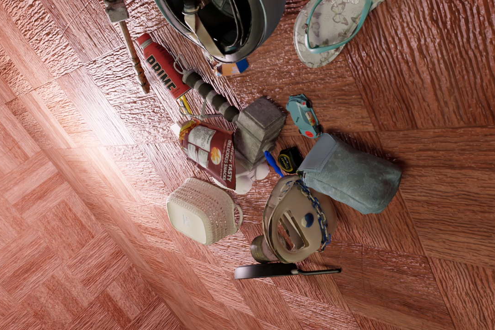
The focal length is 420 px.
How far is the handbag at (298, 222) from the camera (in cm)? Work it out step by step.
Endpoints: (295, 175), (295, 262)
True size ≈ 20.4 cm
Size in pixels = 262 − 175 = 87 px
Depth = focal length × true size / size in pixels = 420 × 20.4 / 87 = 98.5 cm
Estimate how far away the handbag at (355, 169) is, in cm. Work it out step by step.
Endpoints: (306, 155), (393, 198)
True size ≈ 19.4 cm
Size in pixels = √((393 − 306)² + (198 − 155)²) = 97 px
Depth = focal length × true size / size in pixels = 420 × 19.4 / 97 = 84.0 cm
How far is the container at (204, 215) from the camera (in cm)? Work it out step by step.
Endpoints: (171, 192), (236, 232)
True size ≈ 25.2 cm
Size in pixels = √((236 − 171)² + (232 − 192)²) = 76 px
Depth = focal length × true size / size in pixels = 420 × 25.2 / 76 = 139.3 cm
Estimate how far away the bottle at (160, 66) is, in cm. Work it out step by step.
Endpoints: (139, 36), (185, 93)
True size ≈ 18.5 cm
Size in pixels = √((185 − 139)² + (93 − 36)²) = 73 px
Depth = focal length × true size / size in pixels = 420 × 18.5 / 73 = 106.4 cm
